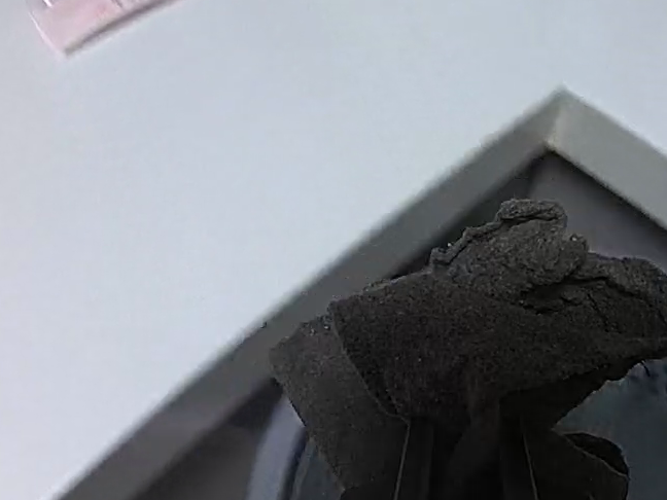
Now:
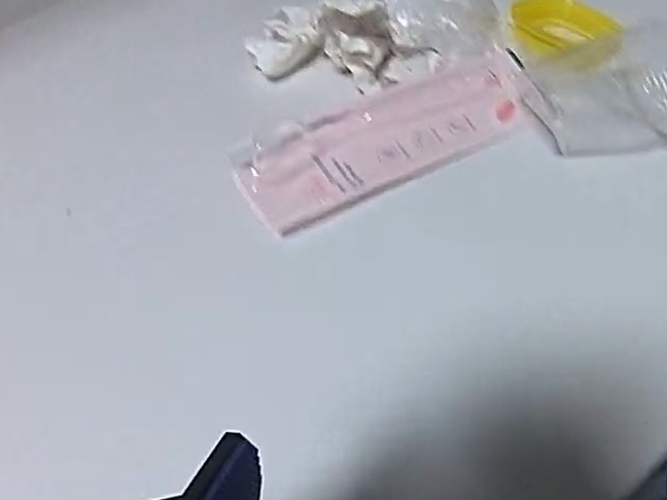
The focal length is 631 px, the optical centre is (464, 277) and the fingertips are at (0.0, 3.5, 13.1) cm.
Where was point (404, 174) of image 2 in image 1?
out of view
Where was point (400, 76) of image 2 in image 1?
out of view
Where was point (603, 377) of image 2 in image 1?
[353, 129]
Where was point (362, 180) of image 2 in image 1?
out of view
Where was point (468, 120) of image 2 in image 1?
out of view
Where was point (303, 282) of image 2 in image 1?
[73, 88]
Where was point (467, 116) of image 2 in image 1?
out of view
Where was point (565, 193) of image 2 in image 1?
out of view
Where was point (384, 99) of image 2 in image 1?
out of view
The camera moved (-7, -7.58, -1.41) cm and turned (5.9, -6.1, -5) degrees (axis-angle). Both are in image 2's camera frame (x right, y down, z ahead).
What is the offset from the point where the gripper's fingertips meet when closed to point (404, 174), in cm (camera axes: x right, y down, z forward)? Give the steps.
Match in image 1: out of view, so can't triangulate
Depth ≈ 31.5 cm
Right of the camera = (x - centre x) · depth / focal length = (404 - 464) · 31.5 / 631 = -3.0 cm
Down from the camera = (y - centre y) · depth / focal length = (174 - 277) · 31.5 / 631 = -5.1 cm
From the fingertips = (right, down, depth) - fingertips = (-3.0, -5.1, 31.5) - (0.0, 3.5, 13.1) = (-3.0, -8.6, 18.4) cm
Between the fingers? no
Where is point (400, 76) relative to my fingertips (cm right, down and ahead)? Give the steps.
Match in image 1: out of view, so can't triangulate
Depth ≈ 34.9 cm
Right of the camera ≈ -3.7 cm
Down from the camera ≈ -11.6 cm
From the fingertips = (right, down, depth) - fingertips = (-3.7, -11.6, 34.9) - (0.0, 3.5, 13.1) = (-3.7, -15.1, 21.8) cm
Between the fingers? no
